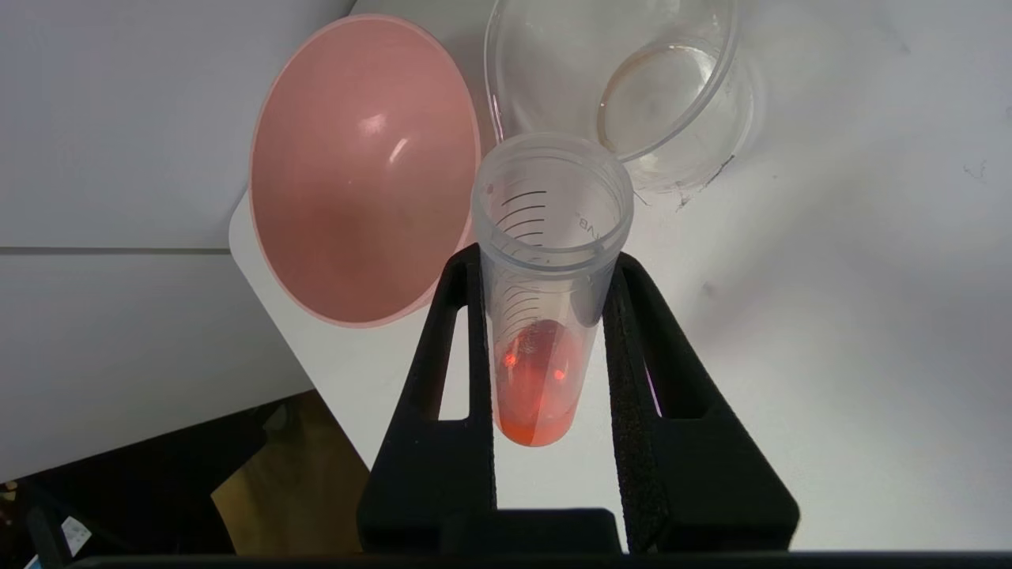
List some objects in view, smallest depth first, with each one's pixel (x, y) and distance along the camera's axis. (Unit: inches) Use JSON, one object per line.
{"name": "clear plastic cup", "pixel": [660, 84], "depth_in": 9.7}
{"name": "pink bowl", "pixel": [365, 156], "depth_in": 12.1}

